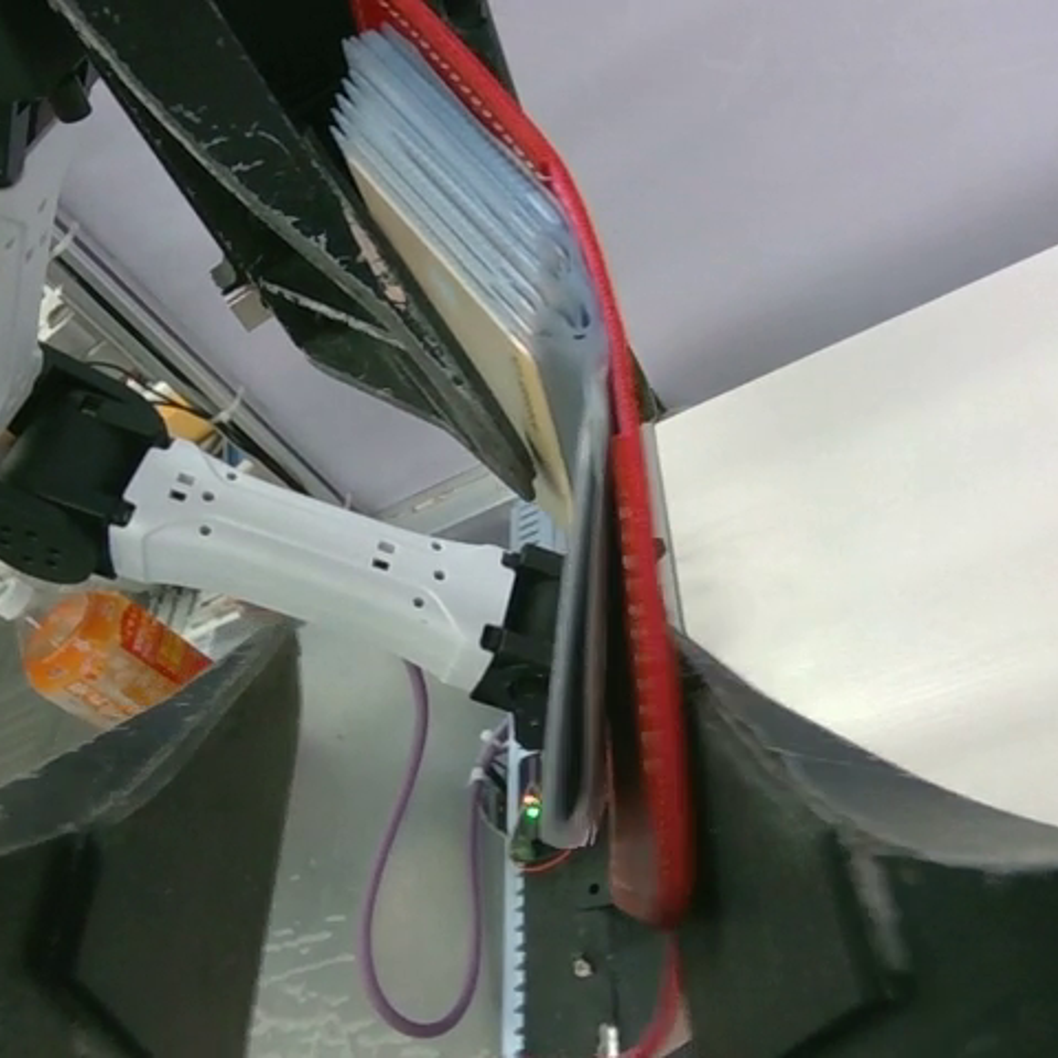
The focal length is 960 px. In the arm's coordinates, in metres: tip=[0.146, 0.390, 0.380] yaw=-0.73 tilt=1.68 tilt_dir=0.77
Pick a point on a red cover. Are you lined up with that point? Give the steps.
Red cover: pixel (653, 849)
Spot straight below the gripper: below the image
Offset right in the image ≈ 0.025 m
Offset up in the image ≈ -0.042 m (measured parallel to the ground, though from here the point appears above the landing spot)
Image right, in the arm's axes = (cos(yaw), sin(yaw)) = (cos(-0.73), sin(-0.73)) = (0.745, -0.667)
Image up, in the arm's axes = (-sin(yaw), cos(yaw)) = (0.667, 0.745)
Move = offset right × image right + offset up × image up = 0.025 × (0.745, -0.667) + (-0.042) × (0.667, 0.745) = (-0.009, -0.048) m
Target = tip + move = (0.146, 0.390) + (-0.009, -0.048) = (0.137, 0.342) m
Distance to move = √((-0.009)² + (-0.048)²) = 0.049 m
Lined up (within 0.02 m)? 0.049 ≥ 0.02, so no
